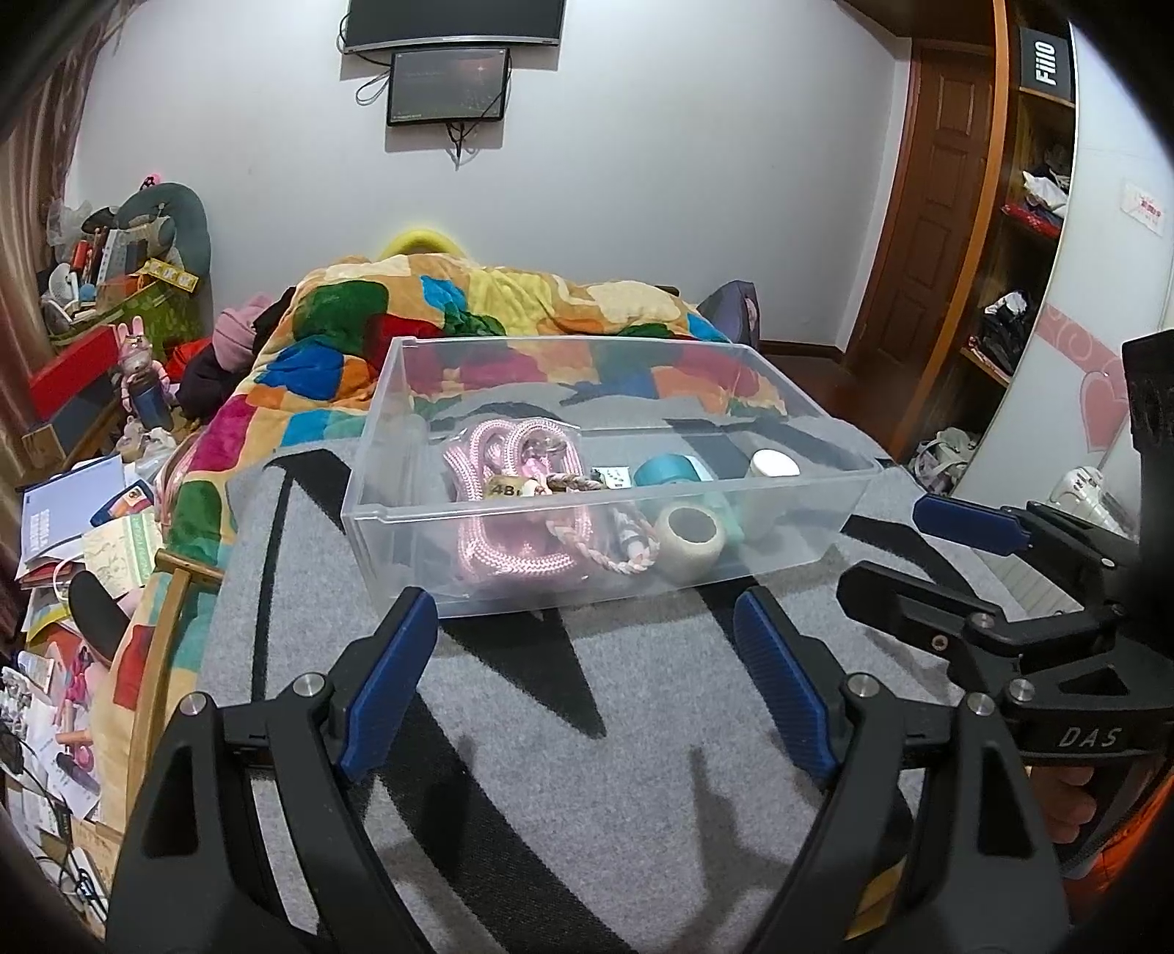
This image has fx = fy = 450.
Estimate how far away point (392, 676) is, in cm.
7.8
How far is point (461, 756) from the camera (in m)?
0.145
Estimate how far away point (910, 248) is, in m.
1.583
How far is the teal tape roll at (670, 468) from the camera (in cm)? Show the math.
Real size ≈ 3.3 cm
Edges: (635, 471), (693, 467)
Apparent size = √((693 − 635)² + (471 − 467)²) = 58 px
Depth = focal length × real size / apparent size = 450 × 3.3 / 58 = 25.6 cm
